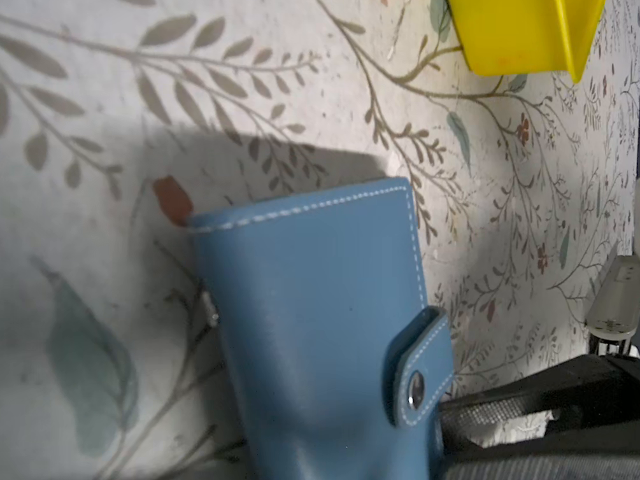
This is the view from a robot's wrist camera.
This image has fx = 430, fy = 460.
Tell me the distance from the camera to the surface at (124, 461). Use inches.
3.1 inches
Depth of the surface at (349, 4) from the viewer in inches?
4.9 inches
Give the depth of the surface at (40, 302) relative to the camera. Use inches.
2.8 inches
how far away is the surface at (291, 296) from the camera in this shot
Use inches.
3.1 inches
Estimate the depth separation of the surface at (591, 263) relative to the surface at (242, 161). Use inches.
9.5 inches
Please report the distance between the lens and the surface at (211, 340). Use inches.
3.6 inches
